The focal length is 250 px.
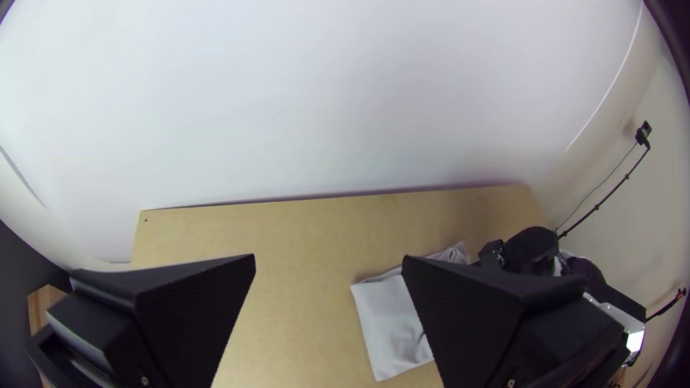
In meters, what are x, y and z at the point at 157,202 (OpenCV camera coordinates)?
(-0.378, 0.013, 0.454)

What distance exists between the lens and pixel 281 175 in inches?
19.00

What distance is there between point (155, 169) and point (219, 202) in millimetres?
166

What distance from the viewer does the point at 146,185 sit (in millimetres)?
401

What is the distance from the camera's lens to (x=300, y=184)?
51.6cm

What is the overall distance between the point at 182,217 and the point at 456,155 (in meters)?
0.647

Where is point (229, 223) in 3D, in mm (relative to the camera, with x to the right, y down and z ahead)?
(-205, 55, 481)

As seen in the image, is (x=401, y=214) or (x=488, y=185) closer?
(x=401, y=214)

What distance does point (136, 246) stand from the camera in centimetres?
41.1

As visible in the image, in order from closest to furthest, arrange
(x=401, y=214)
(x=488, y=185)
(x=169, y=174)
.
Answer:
(x=169, y=174), (x=401, y=214), (x=488, y=185)

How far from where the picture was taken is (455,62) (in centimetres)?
32.4

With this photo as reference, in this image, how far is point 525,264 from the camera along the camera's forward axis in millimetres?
212

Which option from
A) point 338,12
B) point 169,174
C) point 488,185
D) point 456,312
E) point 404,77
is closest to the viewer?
point 456,312

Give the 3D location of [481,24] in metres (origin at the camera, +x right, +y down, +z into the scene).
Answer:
(0.237, -0.268, 0.260)

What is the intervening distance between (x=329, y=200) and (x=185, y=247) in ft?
1.075

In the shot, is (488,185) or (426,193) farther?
(488,185)

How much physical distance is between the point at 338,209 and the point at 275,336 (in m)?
0.294

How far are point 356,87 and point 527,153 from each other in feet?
2.110

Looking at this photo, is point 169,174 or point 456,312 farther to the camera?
point 169,174

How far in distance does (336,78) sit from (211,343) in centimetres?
34.6

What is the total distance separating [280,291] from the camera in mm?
421

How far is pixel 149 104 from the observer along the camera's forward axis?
27.5 cm

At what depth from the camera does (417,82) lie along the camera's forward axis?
353 mm
